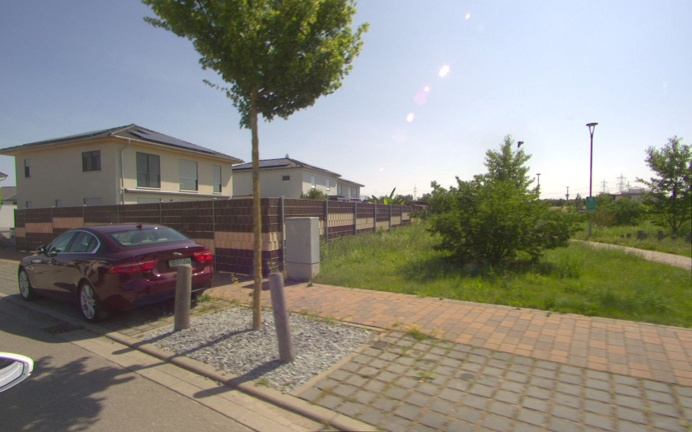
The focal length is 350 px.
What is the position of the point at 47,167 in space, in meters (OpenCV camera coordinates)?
(-19.62, -3.49, 23.21)

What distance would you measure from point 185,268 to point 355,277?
4.06 meters

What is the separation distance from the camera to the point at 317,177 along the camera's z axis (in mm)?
39236

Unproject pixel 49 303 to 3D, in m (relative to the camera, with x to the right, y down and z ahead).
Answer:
(-5.49, 1.44, 6.53)

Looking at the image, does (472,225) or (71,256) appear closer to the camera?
(71,256)

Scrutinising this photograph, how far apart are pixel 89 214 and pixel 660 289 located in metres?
16.5

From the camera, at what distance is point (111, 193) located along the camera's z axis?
21.0 m

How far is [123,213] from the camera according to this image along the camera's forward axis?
39.2ft

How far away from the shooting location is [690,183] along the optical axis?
1787 centimetres

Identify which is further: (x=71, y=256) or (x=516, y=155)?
(x=516, y=155)

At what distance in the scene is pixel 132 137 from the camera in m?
21.2

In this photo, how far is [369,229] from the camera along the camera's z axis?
15.0 meters

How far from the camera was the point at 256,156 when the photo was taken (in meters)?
4.57

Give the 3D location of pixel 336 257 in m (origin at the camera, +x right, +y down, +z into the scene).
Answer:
(-0.29, 0.99, 10.34)

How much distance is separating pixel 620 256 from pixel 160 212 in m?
13.3

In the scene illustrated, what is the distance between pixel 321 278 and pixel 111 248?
4.00 m

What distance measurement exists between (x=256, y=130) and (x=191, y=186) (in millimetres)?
25300

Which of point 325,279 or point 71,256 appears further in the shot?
point 325,279

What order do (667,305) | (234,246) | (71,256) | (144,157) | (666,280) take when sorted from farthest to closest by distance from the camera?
1. (144,157)
2. (234,246)
3. (666,280)
4. (71,256)
5. (667,305)

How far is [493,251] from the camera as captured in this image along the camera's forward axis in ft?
27.3

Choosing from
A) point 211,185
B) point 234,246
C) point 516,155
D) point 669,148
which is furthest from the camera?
point 211,185

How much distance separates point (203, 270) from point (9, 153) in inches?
1099

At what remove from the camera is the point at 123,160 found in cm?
2092
